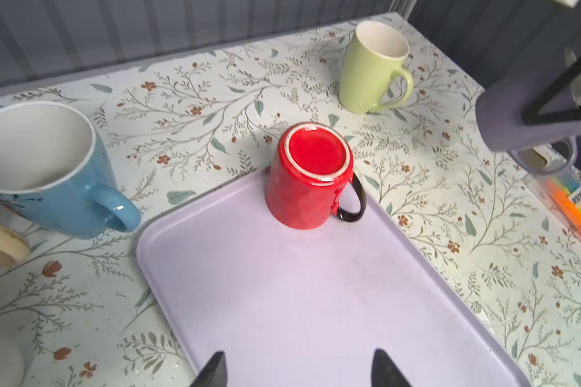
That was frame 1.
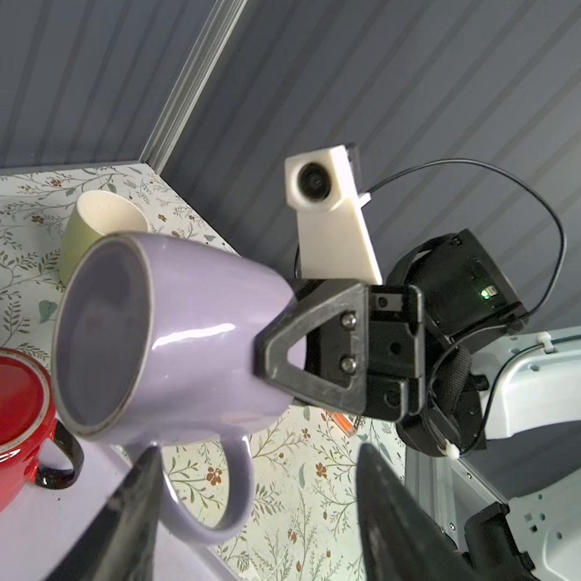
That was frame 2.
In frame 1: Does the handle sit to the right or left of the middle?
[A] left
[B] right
[A]
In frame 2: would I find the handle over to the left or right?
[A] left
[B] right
[A]
